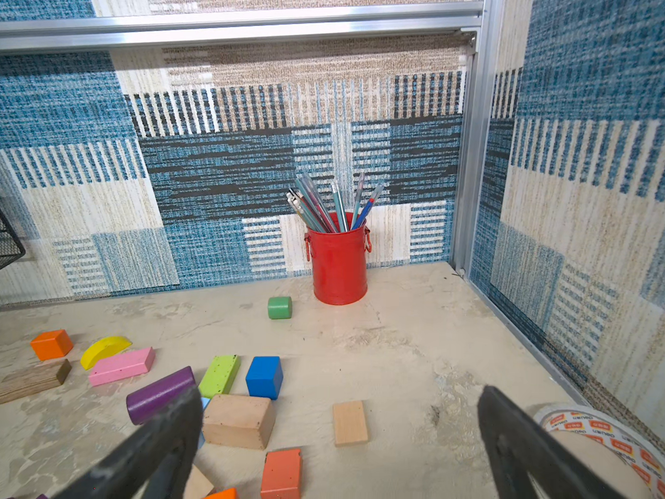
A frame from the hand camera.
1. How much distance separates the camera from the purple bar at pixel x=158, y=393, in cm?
It's about 29.6 cm away.
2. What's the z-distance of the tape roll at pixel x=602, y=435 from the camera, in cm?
Maybe 23.6 cm.
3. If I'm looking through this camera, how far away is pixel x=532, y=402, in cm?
Roughly 28.1 cm from the viewpoint.
